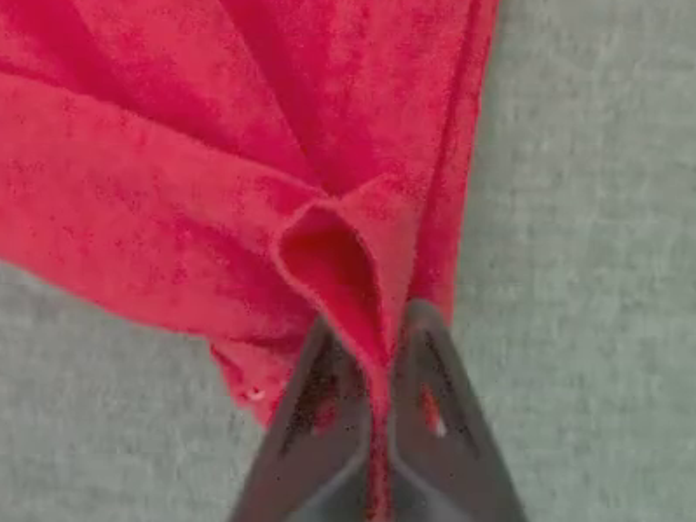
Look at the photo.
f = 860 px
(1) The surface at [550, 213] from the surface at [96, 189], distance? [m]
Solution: ~0.058 metres
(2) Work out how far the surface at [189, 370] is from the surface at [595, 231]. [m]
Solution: ~0.058 metres
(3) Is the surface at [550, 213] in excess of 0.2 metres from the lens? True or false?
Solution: false
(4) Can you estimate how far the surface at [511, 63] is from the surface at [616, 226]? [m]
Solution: ~0.024 metres
